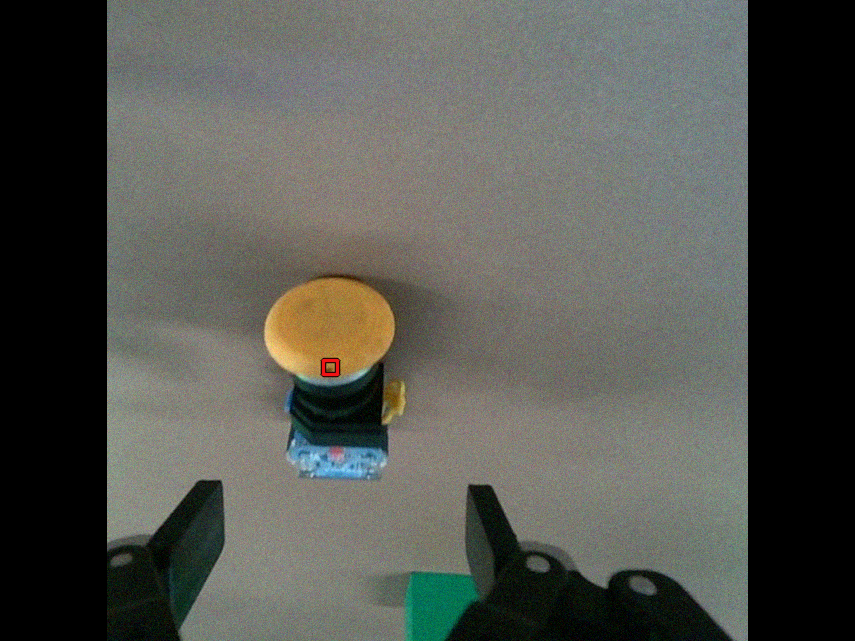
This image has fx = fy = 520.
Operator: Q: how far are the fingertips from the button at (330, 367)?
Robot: Around 0.055 m
